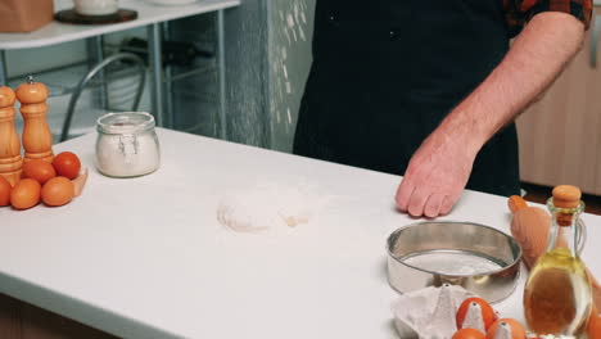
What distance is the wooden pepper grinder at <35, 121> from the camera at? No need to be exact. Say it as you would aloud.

Two hundred sixty-five centimetres.

